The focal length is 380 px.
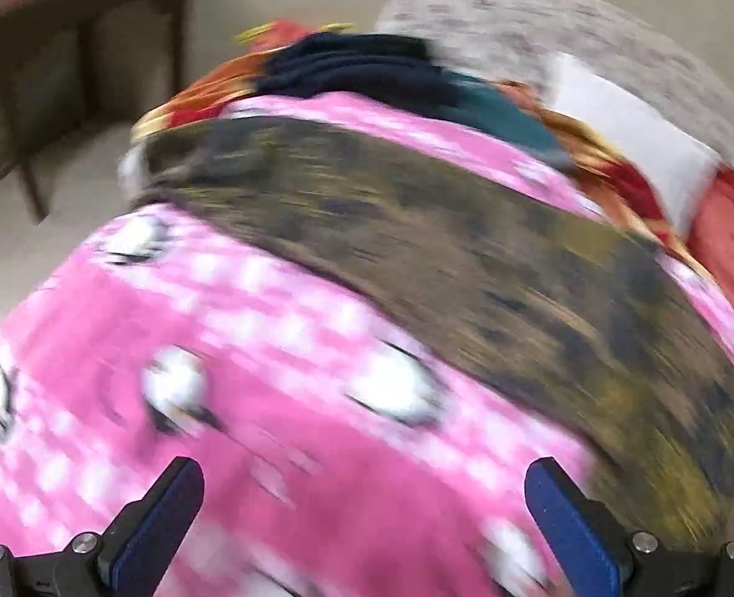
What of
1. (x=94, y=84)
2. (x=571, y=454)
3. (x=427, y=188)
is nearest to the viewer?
(x=571, y=454)

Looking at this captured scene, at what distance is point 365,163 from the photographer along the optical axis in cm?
26.4

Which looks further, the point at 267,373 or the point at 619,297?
the point at 619,297

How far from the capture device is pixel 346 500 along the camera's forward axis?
0.151 meters

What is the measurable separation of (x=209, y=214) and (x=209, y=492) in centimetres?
17.2

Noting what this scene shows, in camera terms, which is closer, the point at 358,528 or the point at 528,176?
the point at 358,528

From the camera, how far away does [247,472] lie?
15.1 cm

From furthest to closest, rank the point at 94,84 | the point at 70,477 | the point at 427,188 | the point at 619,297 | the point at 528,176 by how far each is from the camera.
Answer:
the point at 94,84, the point at 528,176, the point at 427,188, the point at 619,297, the point at 70,477

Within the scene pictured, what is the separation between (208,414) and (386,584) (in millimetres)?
113

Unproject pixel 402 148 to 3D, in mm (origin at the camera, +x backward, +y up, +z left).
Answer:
(-268, 113, -26)

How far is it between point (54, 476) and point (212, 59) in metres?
1.639

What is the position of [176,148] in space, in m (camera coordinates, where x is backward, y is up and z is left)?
(-0.266, 0.127, 0.153)

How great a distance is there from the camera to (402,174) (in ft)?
0.855

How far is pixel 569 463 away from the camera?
0.575 ft

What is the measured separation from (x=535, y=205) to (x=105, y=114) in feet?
7.748

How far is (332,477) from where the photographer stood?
0.515 feet

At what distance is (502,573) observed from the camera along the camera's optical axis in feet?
0.438

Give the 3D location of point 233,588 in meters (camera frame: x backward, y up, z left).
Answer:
(-0.115, -0.116, 0.055)

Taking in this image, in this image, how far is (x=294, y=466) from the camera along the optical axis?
157 mm

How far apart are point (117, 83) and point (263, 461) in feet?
7.169

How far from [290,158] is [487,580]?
0.289 m

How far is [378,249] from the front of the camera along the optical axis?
231 mm

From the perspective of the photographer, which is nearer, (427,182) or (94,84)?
(427,182)
